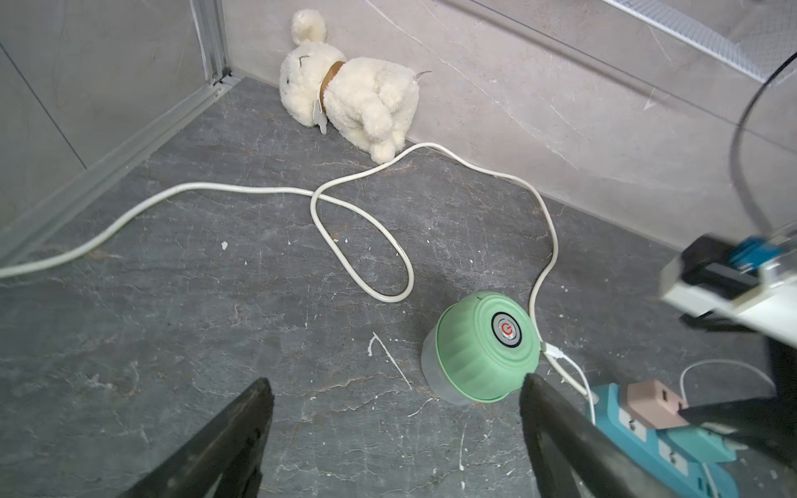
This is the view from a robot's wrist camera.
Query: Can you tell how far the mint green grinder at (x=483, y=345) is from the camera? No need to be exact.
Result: 23 centimeters
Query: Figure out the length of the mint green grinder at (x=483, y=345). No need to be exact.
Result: 12 centimeters
